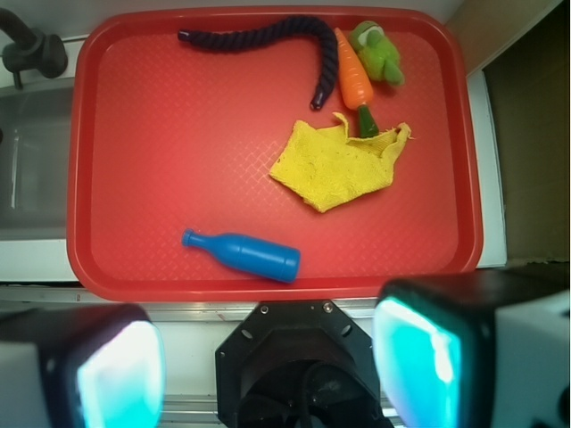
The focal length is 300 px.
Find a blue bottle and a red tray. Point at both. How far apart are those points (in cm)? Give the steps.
Blue bottle: at (244, 255), depth ≈ 26.6 cm
Red tray: at (179, 161), depth ≈ 29.3 cm
Difference in the image plane ≈ 11.2 cm
Depth difference = 29.3 - 26.6 = 2.7 cm
Distance = √(difference in the image plane² + depth difference²) = √(11.2² + 2.7²) = 11.5 cm
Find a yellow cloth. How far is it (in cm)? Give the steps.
Location: (340, 165)
Opposite edges: (289, 138), (392, 179)
Apparent span = √((392 - 289)² + (179 - 138)²) = 111 px
True span ≈ 10.5 cm
Distance from the camera = focal length · true span / apparent span = 300 · 10.5 / 111 = 28.4 cm
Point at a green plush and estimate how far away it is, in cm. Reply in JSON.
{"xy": [378, 52], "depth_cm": 27.8}
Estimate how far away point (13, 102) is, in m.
0.299
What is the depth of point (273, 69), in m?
0.303
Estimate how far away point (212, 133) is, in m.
0.296
